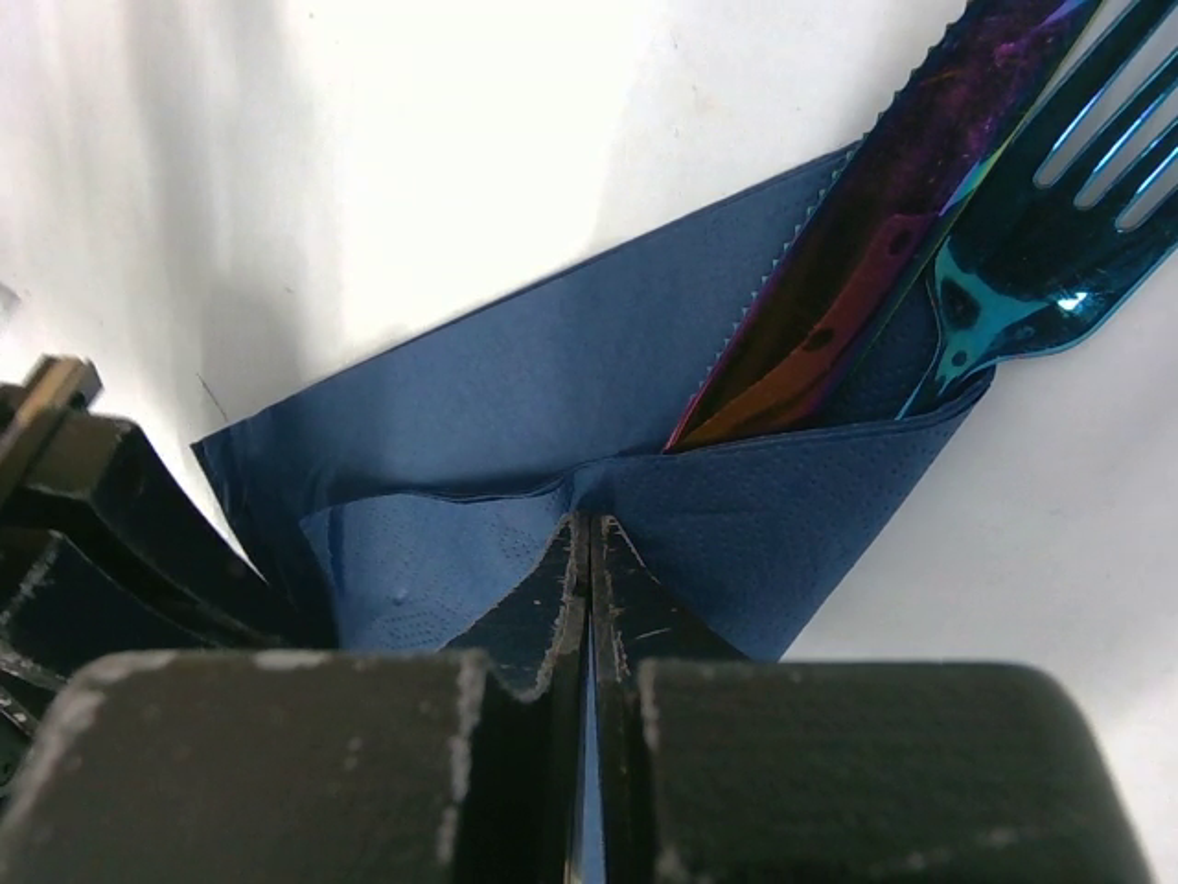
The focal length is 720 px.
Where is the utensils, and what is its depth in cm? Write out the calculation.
Pixel: (867, 238)
Edge pixels: (830, 187), (918, 250)
Span in pixels = √((918 − 830)² + (250 − 187)²) = 108 px
Actual span ≈ 1.6 cm
Depth = focal length × actual span / span in pixels = 720 × 1.6 / 108 = 10.7 cm
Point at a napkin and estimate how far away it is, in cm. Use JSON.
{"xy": [536, 380], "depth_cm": 14.6}
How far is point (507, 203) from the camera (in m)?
0.14
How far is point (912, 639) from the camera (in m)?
0.13
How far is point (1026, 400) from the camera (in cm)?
10.7
